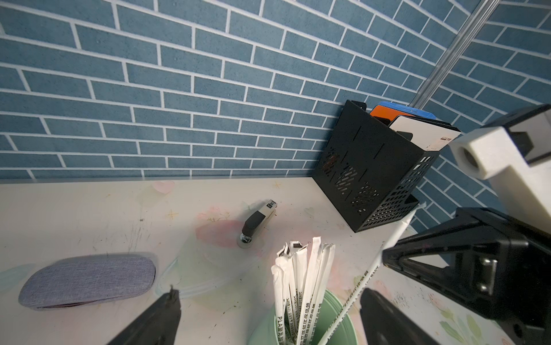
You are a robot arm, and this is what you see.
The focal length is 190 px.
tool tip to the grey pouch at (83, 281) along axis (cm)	13.8
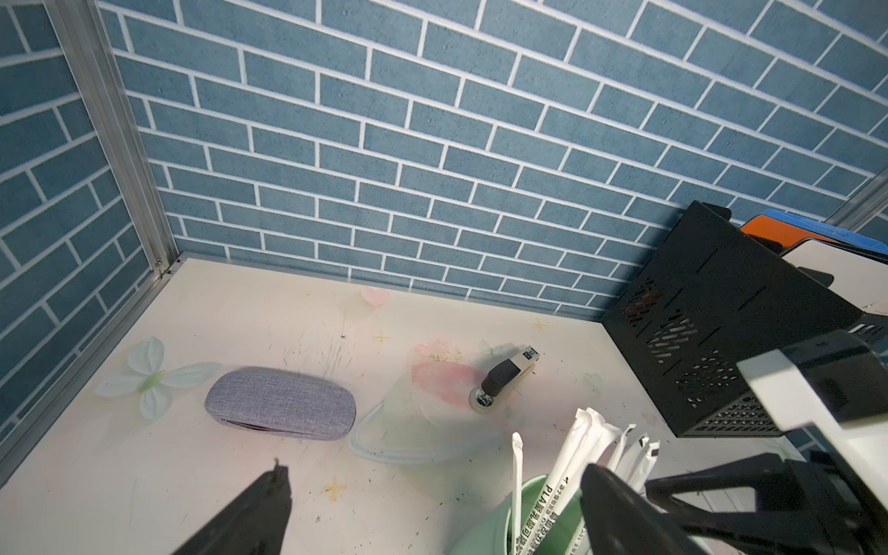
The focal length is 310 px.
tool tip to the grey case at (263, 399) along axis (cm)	20.2
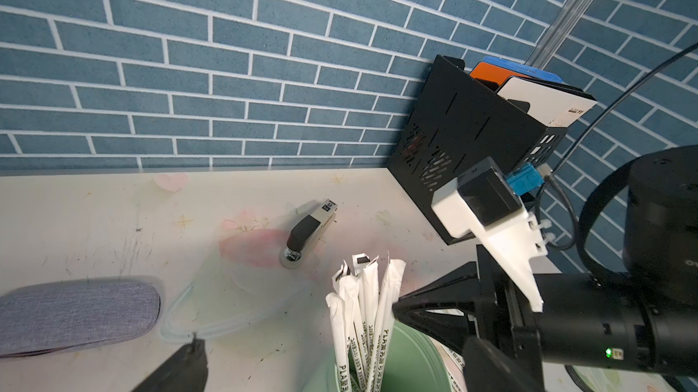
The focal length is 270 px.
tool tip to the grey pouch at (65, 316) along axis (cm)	14.2
